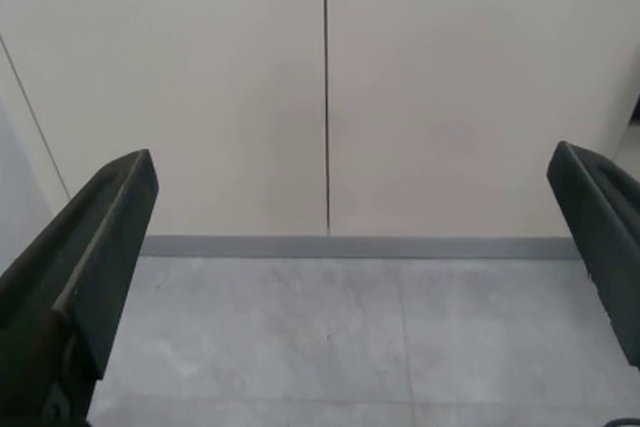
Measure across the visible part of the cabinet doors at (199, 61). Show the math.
Actual size ≈ 39.6 cm
Opposite edges: (13, 61), (324, 61)
Size in pixels = 324 - 13 = 311 px
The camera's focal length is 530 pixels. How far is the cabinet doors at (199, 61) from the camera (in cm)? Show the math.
Depth = focal length · actual size / size in pixels = 530 · 39.6 / 311 = 67.5 cm
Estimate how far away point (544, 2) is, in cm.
61.7
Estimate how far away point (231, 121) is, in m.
0.733
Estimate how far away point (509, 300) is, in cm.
91.7
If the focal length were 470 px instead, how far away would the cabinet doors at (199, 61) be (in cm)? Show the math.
Depth = focal length · actual size / size in pixels = 470 · 39.6 / 311 = 59.8 cm
